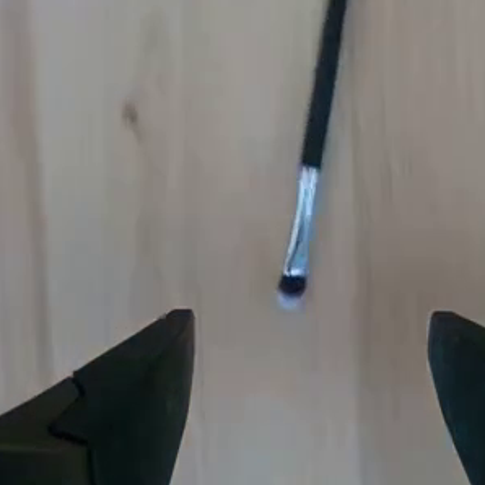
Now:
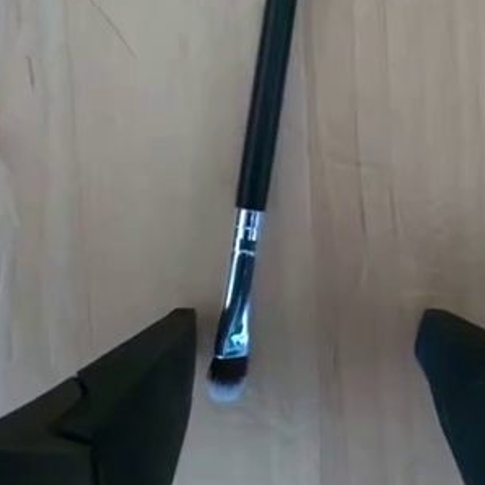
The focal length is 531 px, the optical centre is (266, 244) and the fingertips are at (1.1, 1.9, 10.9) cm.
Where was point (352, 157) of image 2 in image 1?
[380, 133]
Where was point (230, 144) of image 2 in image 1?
[297, 123]
